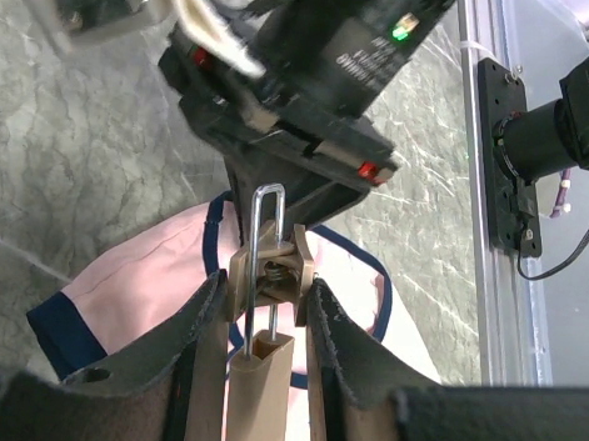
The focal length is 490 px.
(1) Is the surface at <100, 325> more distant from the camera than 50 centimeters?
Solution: no
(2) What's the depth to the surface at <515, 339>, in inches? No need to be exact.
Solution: 17 inches
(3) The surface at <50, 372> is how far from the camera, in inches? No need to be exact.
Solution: 9 inches
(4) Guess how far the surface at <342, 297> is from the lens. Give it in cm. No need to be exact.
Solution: 32 centimeters
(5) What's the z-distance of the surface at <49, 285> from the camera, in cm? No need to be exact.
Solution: 23 centimeters
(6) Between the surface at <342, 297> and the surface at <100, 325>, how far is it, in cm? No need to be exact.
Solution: 15 centimeters
